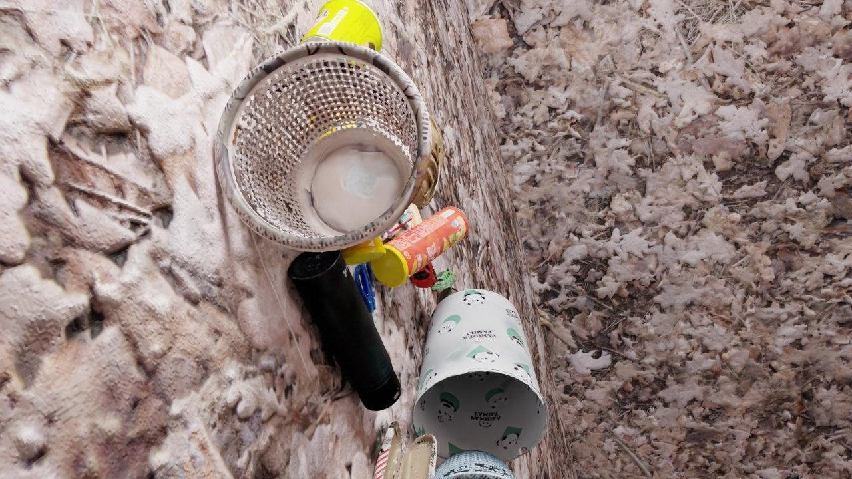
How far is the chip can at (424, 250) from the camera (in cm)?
105.5
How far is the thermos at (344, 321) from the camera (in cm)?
80.2
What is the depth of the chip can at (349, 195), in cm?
85.0
